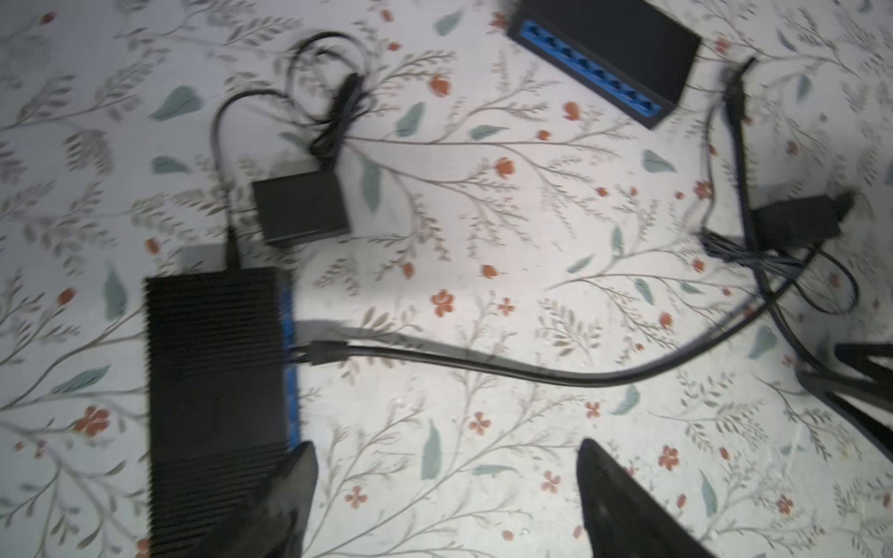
Splitting the picture with one vertical line so the small black adapter at (298, 203) and the flat black switch at (608, 52) land on different sides, which side gets the small black adapter at (298, 203): left or right? left
Exchanging the small black adapter at (298, 203) with the flat black switch at (608, 52), does the small black adapter at (298, 203) travel toward the image's right or left side? right
